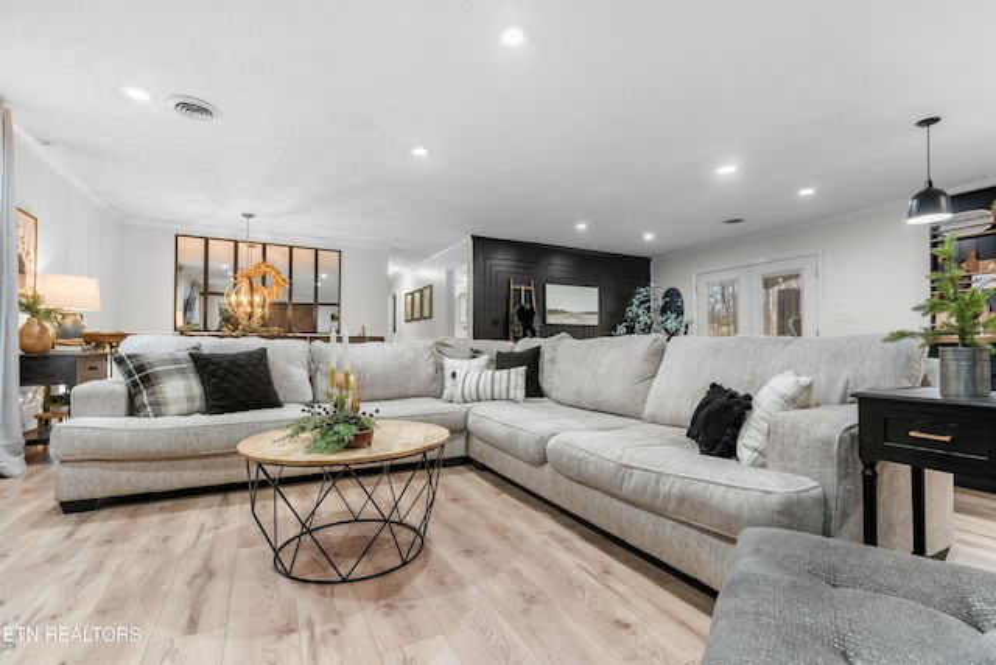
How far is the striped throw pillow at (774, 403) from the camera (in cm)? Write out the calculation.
Edges: (807, 376), (740, 463)
Real span ≈ 41.7 cm
Span in the image = √((807 − 740)² + (463 − 376)²) = 110 px
Focal length ≈ 470 px
Depth = focal length × real span ÷ span in the image = 470 × 41.7 ÷ 110 = 178.2 cm
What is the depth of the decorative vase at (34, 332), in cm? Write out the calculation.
Edges: (36, 317), (36, 353)
Real span ≈ 25.7 cm
Span in the image = 353 − 317 = 36 px
Depth = focal length × real span ÷ span in the image = 470 × 25.7 ÷ 36 = 335.5 cm
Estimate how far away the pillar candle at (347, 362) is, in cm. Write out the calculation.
Edges: (343, 326), (349, 391)
Real span ≈ 26.6 cm
Span in the image = √((349 − 343)² + (391 − 326)²) = 65 px
Depth = focal length × real span ÷ span in the image = 470 × 26.6 ÷ 65 = 192.3 cm
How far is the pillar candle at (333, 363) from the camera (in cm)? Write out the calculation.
Edges: (333, 328), (333, 398)
Real span ≈ 28.4 cm
Span in the image = 398 − 328 = 70 px
Depth = focal length × real span ÷ span in the image = 470 × 28.4 ÷ 70 = 190.7 cm
